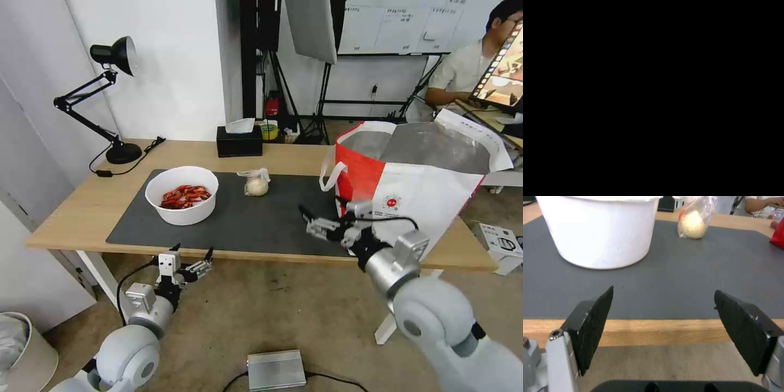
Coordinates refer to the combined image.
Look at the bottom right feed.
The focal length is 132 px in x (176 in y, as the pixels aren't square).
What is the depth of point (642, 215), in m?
0.201
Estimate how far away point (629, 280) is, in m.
0.214
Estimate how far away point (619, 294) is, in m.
0.190
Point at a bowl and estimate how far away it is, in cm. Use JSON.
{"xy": [602, 231], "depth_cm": 18.4}
